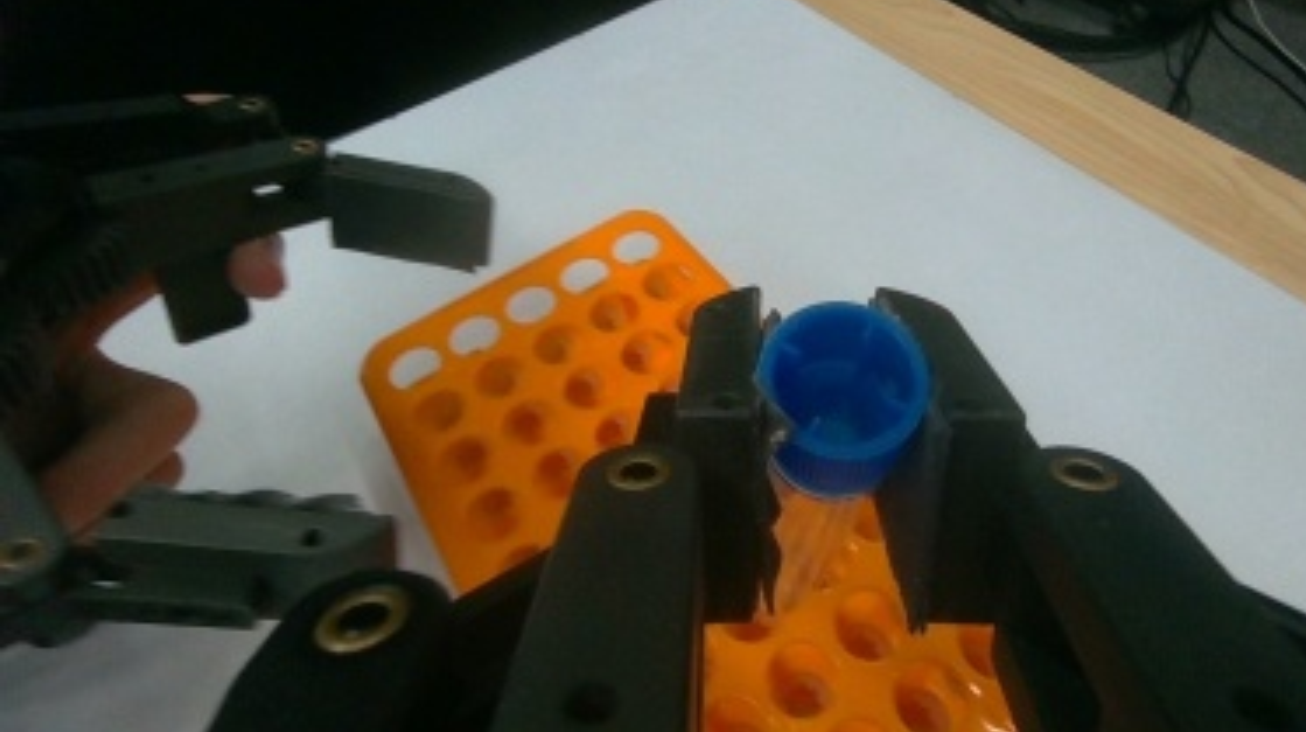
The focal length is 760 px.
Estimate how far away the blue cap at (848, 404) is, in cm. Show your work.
Actual size ≈ 2.2 cm
Edges: (828, 302), (866, 491)
Size in the image = √((866 - 828)² + (491 - 302)²) = 193 px
Distance = focal length × actual size / size in the image = 760 × 2.2 / 193 = 8.7 cm
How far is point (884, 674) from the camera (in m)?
0.19
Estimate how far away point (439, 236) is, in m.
0.20
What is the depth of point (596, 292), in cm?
27.6
